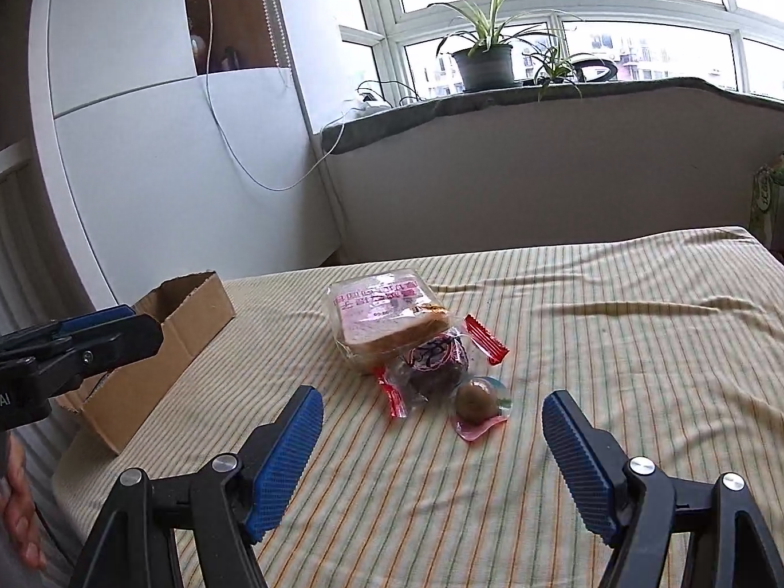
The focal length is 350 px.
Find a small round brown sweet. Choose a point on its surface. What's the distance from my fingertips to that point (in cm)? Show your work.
Where the fingertips would meet: at (432, 397), depth ≈ 12.9 cm
Small round brown sweet: at (477, 402), depth ≈ 20.0 cm
Forward = object depth - fingertip depth = 20.0 - 12.9 = 7.1 cm
Right of the fingertips ≈ 2.7 cm
Down from the fingertips ≈ 2.3 cm
Straight-line distance = sqrt(forward^2 + right^2 + down^2) = sqrt(7.1^2 + 2.7^2 + 2.3^2) = 7.9 cm
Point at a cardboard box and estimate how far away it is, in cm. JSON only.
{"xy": [193, 309], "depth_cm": 33.5}
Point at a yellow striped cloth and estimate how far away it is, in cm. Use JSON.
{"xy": [422, 555], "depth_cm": 13.5}
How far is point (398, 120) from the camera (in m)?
0.720
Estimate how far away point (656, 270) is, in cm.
28.7
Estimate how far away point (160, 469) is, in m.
0.197
